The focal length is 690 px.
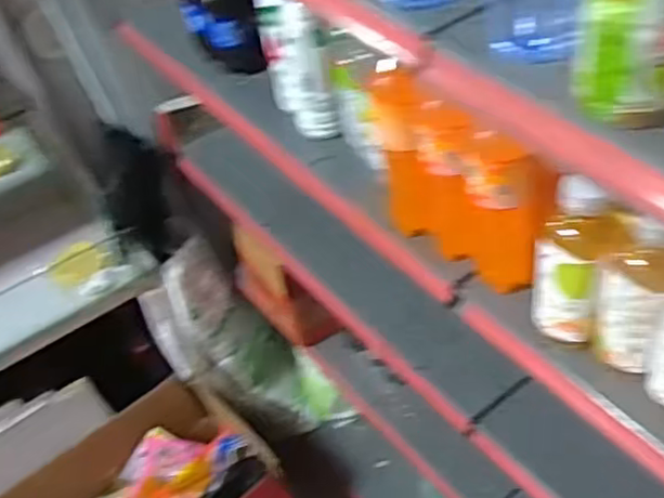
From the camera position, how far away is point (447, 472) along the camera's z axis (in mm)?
1229

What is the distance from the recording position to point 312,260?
1.208 meters

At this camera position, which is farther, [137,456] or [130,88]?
[137,456]

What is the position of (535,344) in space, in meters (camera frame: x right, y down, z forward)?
(0.205, 0.097, 0.667)

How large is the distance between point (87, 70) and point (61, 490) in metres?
0.930

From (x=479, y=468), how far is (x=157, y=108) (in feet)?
3.303

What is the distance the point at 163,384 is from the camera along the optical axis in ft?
5.765

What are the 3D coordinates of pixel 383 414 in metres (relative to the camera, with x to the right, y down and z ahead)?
(0.108, 0.341, 1.391)

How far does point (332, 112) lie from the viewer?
941 mm

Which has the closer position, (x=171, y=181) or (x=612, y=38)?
(x=612, y=38)

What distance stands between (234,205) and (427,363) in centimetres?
59.7

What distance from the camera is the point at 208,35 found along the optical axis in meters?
1.137

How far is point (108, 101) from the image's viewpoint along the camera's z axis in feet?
5.164

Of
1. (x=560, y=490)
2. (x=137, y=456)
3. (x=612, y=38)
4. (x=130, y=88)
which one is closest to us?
(x=612, y=38)

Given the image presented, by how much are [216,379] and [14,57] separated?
72.9 centimetres

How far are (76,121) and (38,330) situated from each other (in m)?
0.436

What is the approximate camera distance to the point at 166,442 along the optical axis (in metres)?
1.759

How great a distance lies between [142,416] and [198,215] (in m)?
0.500

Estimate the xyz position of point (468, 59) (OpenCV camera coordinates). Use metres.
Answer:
(0.106, -0.140, 0.535)

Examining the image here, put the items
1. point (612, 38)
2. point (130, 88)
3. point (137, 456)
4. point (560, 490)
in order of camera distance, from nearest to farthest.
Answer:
point (612, 38), point (560, 490), point (130, 88), point (137, 456)

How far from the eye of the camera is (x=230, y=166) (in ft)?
4.778

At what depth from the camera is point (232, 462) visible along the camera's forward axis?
5.133 ft

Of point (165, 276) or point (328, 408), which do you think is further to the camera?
point (328, 408)
